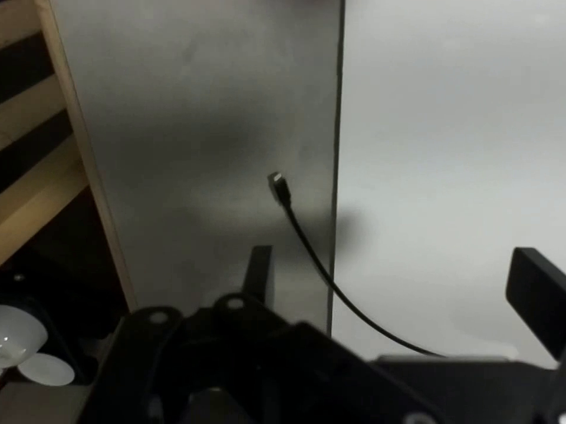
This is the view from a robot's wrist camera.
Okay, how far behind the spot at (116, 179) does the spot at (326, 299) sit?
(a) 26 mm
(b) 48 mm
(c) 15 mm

b

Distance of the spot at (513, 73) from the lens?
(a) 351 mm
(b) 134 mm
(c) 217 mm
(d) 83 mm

c

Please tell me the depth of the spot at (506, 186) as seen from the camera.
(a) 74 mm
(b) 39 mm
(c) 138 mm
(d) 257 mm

d

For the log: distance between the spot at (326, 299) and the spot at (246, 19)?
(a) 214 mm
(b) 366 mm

a

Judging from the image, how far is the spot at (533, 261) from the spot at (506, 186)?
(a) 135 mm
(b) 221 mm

a

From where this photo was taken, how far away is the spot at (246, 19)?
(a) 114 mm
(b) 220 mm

b

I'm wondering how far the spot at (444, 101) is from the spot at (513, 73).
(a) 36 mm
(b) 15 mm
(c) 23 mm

a

